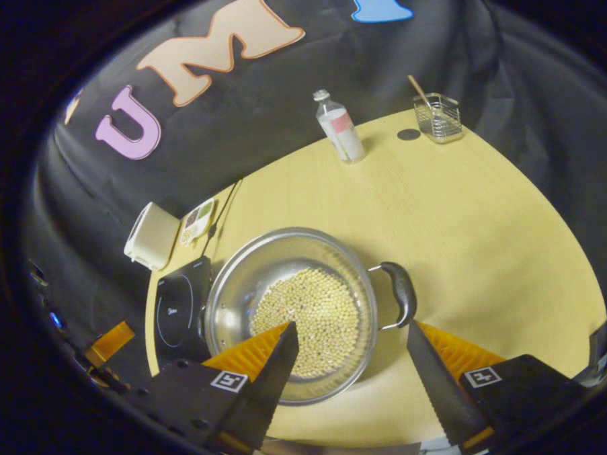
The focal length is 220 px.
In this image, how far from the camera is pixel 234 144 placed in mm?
587

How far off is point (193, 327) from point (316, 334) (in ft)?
0.875

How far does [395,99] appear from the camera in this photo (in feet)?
1.531

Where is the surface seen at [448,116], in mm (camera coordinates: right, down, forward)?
(276, -268, 310)

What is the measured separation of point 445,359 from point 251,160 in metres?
0.698

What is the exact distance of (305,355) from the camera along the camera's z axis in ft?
0.883

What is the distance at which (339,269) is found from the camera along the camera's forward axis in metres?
0.299

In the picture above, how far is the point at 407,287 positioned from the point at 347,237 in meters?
0.174

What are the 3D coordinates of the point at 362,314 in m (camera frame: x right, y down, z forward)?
(0.075, 0.133, 0.259)

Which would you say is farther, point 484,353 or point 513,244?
point 513,244

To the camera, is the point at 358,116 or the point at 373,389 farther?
the point at 358,116

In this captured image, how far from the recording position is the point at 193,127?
504 mm

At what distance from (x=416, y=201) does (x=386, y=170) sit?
0.115 m

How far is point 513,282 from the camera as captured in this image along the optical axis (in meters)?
0.171

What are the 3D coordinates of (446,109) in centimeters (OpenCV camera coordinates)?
(27.4, -28.8, 31.0)

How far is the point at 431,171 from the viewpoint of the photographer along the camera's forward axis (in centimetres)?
34.4

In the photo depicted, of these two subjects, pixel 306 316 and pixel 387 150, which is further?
pixel 387 150

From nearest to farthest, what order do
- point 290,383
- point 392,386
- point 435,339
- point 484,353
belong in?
1. point 484,353
2. point 435,339
3. point 392,386
4. point 290,383

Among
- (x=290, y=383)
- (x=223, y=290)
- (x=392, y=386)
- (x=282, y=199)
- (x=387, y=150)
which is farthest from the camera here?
(x=282, y=199)

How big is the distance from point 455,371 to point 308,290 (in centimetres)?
28.7

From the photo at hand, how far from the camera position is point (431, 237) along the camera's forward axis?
0.905 feet

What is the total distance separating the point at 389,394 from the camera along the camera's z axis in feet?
0.590

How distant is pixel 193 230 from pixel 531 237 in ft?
2.751
